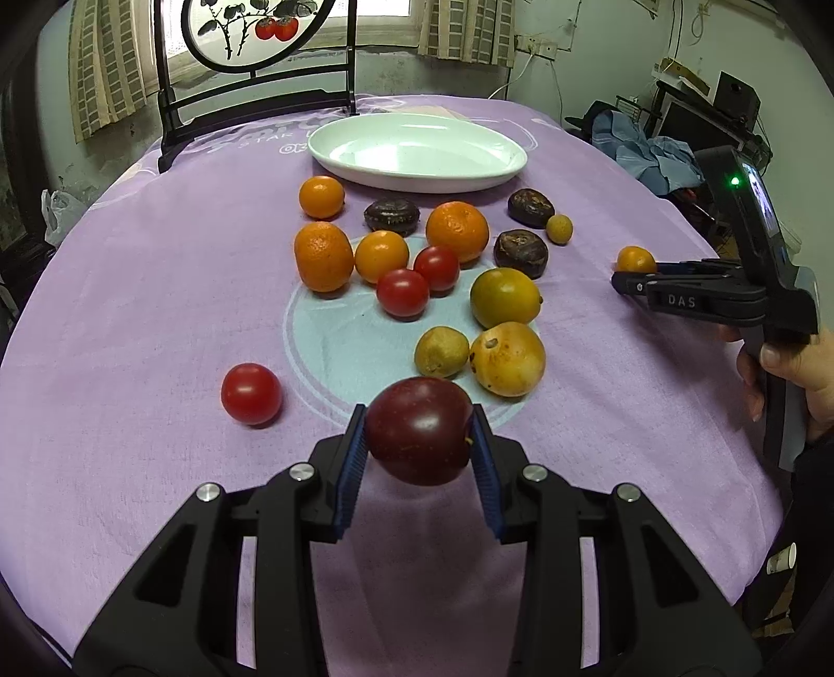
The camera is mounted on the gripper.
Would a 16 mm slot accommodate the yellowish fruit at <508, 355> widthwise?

no

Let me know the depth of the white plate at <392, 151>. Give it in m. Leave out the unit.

0.352

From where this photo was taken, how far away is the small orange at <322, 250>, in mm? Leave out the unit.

175

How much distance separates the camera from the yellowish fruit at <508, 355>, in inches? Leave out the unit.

5.5

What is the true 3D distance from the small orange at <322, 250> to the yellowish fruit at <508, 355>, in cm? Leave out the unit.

11.6

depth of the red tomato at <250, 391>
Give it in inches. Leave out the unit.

5.1

